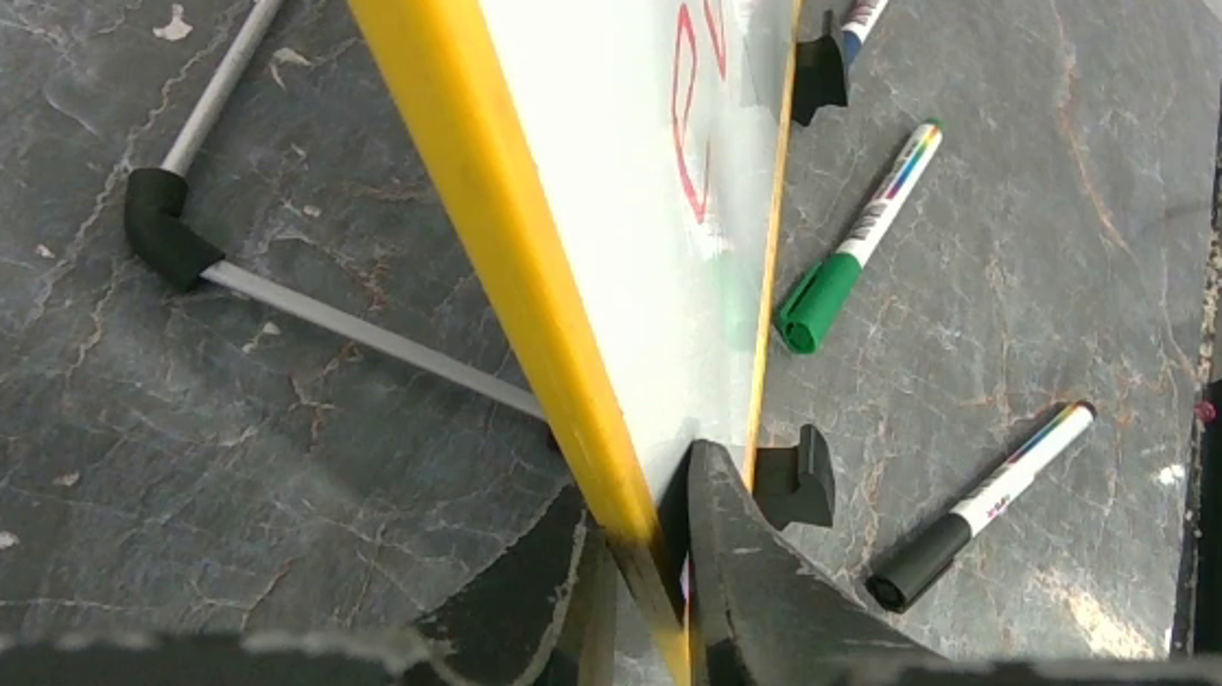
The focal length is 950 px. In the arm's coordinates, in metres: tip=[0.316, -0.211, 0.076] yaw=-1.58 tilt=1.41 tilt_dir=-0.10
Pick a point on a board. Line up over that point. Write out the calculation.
Board: at (576, 27)
Going straight down, the gripper lands at: (651, 465)
Gap right in the image: about -0.047 m
Gap up in the image: about 0.002 m
Image right, in the arm's axes = (cos(yaw), sin(yaw)) = (cos(-1.58), sin(-1.58)) = (-0.009, -1.000)
Image up, in the arm's axes = (-sin(yaw), cos(yaw)) = (1.000, -0.009)
Move = gap right * image right + gap up * image up = -0.047 * (-0.009, -1.000) + 0.002 * (1.000, -0.009) = (0.002, 0.047) m
New position = tip + move = (0.316, -0.211) + (0.002, 0.047) = (0.318, -0.164) m
Length of the move = sqrt(0.002^2 + 0.047^2) = 0.047 m
Lined up before moving (within 0.02 m)? 0.047 >= 0.02, so no
